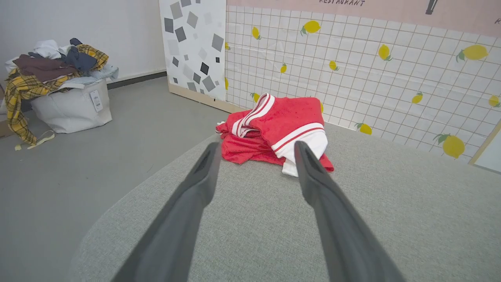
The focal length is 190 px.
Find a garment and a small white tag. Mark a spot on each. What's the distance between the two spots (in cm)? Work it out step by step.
Garment: pixel (47, 69), depth: about 84.6 cm
Small white tag: pixel (94, 94), depth: about 103.9 cm
Gap in the image plane: about 11.8 cm
Depth gap = 103.9 - 84.6 = 19.3 cm
Straight-line distance = sqrt(gap in the image plane^2 + depth gap^2) = sqrt(11.8^2 + 19.3^2) = 22.6 cm
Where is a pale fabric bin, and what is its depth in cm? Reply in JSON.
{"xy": [65, 110], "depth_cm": 98.2}
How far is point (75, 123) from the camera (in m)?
1.04
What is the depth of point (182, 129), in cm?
114.5
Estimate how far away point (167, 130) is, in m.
1.14
